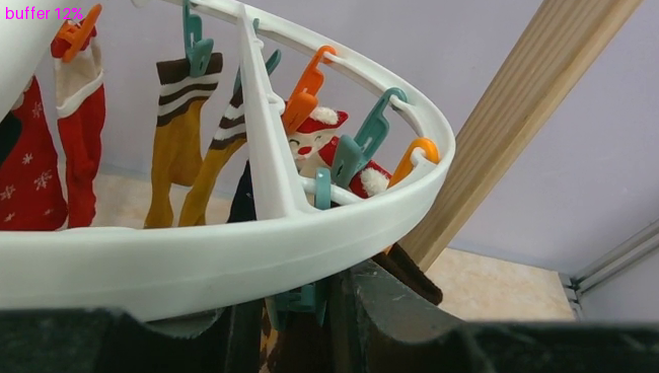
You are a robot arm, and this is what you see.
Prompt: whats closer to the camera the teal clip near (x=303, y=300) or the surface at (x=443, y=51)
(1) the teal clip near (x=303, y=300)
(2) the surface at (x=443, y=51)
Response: (1) the teal clip near (x=303, y=300)

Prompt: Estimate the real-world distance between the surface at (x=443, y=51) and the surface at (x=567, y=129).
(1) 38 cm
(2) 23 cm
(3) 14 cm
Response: (2) 23 cm

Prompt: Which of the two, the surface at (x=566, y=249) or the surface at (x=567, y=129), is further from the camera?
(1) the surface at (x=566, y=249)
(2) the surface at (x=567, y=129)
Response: (1) the surface at (x=566, y=249)

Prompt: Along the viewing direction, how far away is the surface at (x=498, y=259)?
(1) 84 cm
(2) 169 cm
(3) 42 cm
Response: (1) 84 cm

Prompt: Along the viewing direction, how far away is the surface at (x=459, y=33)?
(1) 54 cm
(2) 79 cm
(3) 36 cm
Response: (1) 54 cm

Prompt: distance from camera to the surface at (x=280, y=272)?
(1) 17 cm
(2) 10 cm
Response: (2) 10 cm

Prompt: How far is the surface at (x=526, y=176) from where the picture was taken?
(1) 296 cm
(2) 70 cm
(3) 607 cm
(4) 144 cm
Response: (2) 70 cm

